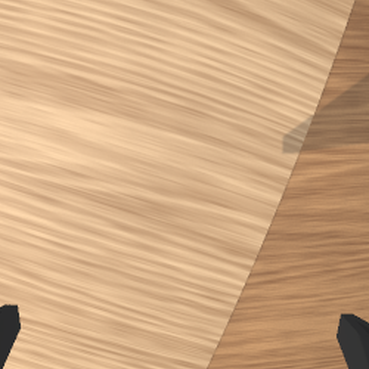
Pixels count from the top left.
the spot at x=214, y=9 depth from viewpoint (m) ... 0.159
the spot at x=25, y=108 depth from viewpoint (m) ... 0.166
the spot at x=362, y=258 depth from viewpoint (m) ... 0.187
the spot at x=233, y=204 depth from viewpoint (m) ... 0.178
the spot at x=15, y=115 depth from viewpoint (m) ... 0.166
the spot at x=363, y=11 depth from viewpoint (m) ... 0.160
